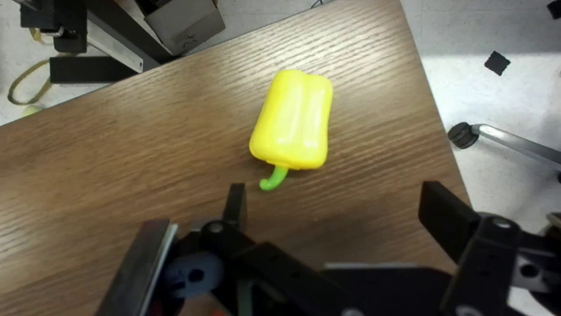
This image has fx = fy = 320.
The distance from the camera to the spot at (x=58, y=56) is 85.3 cm.
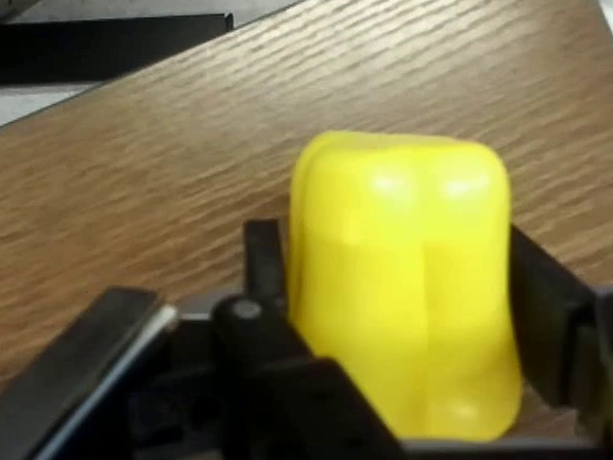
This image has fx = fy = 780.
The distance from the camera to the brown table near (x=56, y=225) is 20.5 cm.
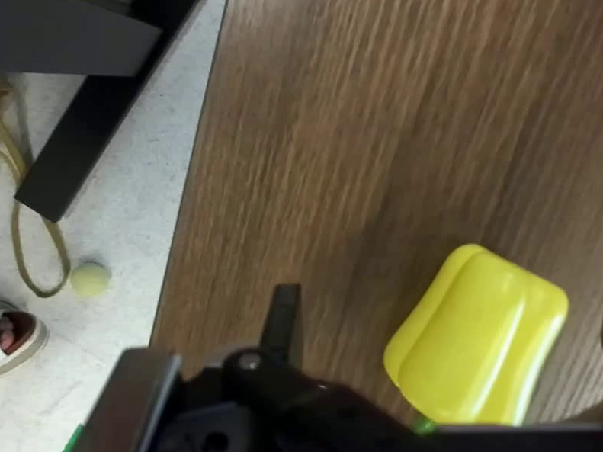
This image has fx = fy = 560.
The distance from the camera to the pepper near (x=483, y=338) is 18.3 cm.
